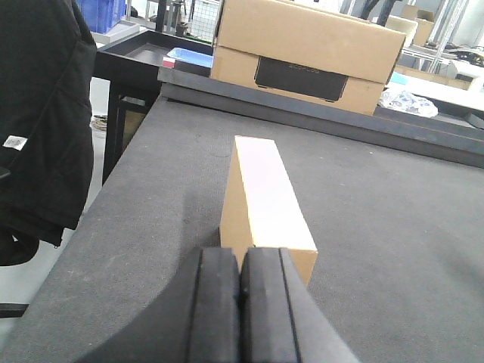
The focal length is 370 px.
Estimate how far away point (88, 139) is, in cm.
93.7
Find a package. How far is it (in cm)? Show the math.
Pixel: (286, 48)
Endpoints: (217, 31), (390, 73)
Span in the image = sqrt((390 - 217)^2 + (73 - 31)^2) = 178 px
True span ≈ 47.4 cm
Distance from the camera = focal length * true span / span in the image = 370 * 47.4 / 178 = 98.5 cm
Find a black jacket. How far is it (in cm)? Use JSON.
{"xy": [48, 45], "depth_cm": 82.6}
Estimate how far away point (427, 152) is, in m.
1.071
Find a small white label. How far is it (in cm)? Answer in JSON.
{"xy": [16, 143], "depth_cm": 81.0}
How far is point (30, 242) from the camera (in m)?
1.011
